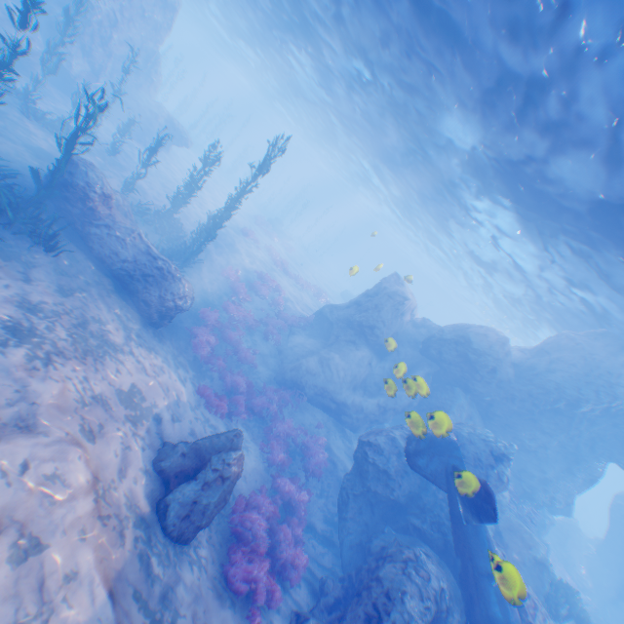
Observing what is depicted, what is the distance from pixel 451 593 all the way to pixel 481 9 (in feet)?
51.5

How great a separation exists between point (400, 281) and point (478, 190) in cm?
662

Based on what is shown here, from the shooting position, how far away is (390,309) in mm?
17641

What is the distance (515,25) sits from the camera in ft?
25.3

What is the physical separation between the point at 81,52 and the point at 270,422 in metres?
24.2

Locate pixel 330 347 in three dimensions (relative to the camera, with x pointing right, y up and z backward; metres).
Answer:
(1.04, -2.05, -17.98)

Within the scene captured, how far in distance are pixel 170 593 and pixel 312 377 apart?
1147 cm

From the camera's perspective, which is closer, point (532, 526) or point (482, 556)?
point (482, 556)

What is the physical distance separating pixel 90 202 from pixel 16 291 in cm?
480

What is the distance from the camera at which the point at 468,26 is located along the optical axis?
8.82 meters

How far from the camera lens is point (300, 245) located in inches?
2071

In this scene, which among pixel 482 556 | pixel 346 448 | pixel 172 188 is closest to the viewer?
pixel 482 556

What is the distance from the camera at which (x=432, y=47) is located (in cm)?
1063

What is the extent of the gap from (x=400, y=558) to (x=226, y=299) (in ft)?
49.2

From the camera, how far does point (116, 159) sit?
18.7m

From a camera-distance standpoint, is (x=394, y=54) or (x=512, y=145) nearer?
(x=512, y=145)

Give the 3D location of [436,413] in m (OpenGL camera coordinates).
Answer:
(2.94, -2.41, -7.38)

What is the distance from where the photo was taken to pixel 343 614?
7.79 m

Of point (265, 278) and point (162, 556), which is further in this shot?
point (265, 278)

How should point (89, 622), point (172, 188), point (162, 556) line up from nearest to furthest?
point (89, 622)
point (162, 556)
point (172, 188)

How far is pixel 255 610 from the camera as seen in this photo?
701 cm

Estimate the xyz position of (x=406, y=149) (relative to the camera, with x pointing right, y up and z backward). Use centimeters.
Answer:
(601, 1037, -1994)

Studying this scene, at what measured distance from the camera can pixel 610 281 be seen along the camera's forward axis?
13188mm
